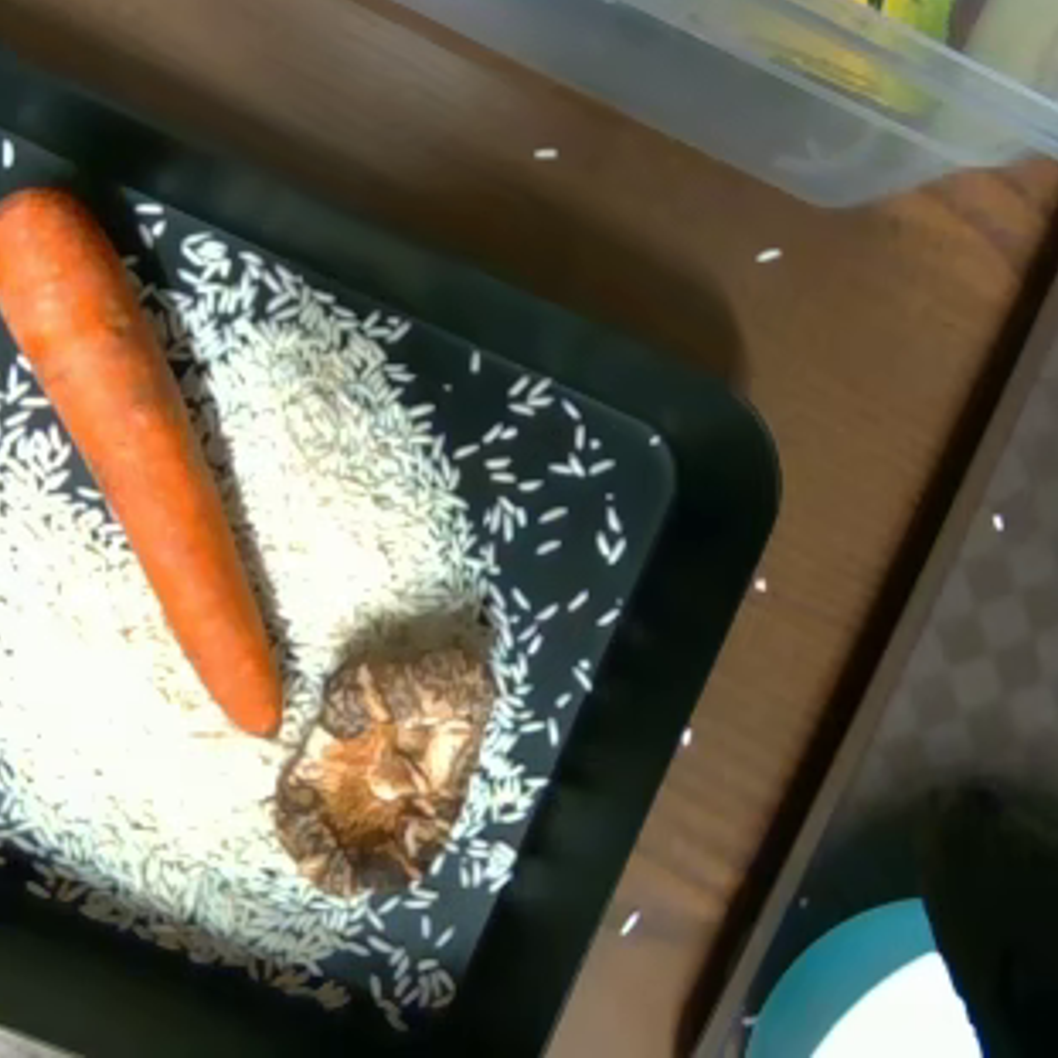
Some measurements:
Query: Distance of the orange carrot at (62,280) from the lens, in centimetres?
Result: About 24.1 cm.
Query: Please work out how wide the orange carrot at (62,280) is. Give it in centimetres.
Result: About 2.5 cm.
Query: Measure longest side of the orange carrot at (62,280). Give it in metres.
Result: About 0.128 m.
